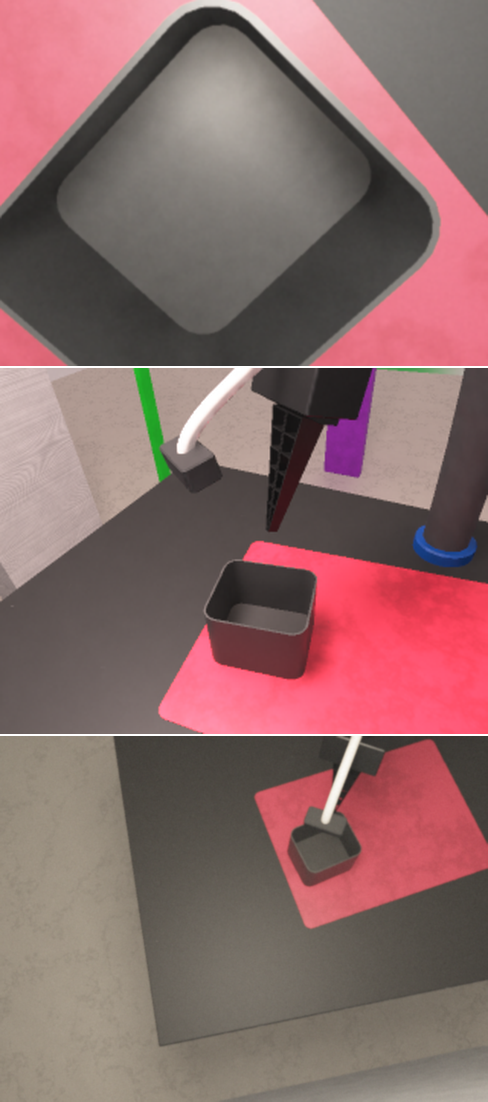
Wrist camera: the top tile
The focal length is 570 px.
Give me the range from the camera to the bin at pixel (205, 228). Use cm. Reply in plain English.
Relative to the camera, the bin at pixel (205, 228) sits at a depth of 25.9cm.
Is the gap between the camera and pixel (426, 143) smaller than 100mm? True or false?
False
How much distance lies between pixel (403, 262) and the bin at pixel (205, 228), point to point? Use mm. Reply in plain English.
Pixel (403, 262) and the bin at pixel (205, 228) are 101mm apart.
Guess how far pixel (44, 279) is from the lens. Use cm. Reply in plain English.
Relative to the camera, pixel (44, 279) sits at a depth of 20.8cm.
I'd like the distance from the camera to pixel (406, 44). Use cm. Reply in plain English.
Measured from the camera, pixel (406, 44) is 24.8cm away.
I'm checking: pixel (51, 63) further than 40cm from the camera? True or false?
False
